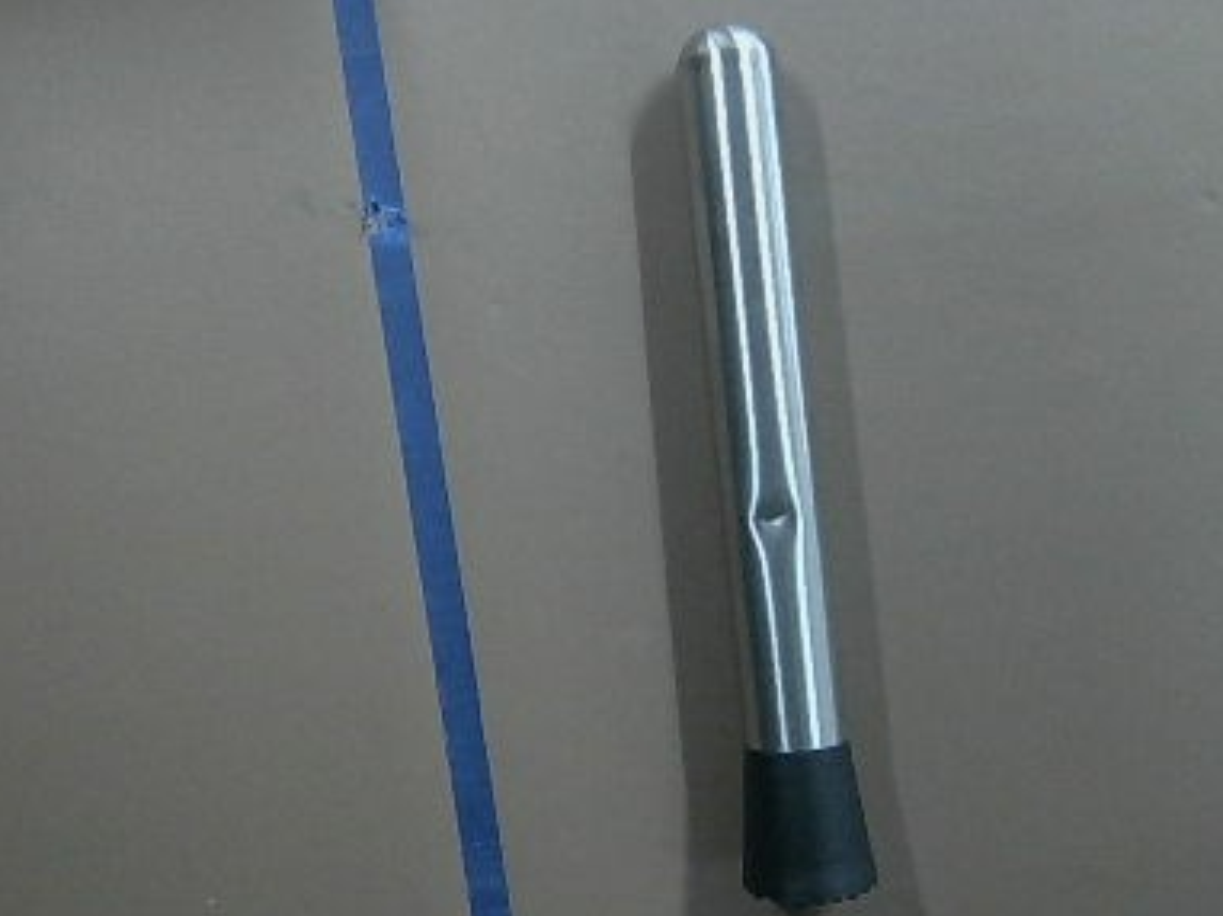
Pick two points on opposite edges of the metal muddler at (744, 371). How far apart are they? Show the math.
Physical span ~ 20.6 cm
Endpoints: (701, 33), (813, 903)
Span in the image = sqrt((813 - 701)**2 + (903 - 33)**2) = 877 px
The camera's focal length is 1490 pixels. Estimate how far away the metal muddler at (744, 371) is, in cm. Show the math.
Distance = focal length * physical span / span in the image = 1490 * 20.6 / 877 = 35.0 cm
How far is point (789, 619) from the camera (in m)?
0.351
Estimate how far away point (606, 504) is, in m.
0.369
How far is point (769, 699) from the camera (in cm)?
35.2
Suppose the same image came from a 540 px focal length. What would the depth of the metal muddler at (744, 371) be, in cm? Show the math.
Distance = focal length * physical span / span in the image = 540 * 20.6 / 877 = 12.7 cm
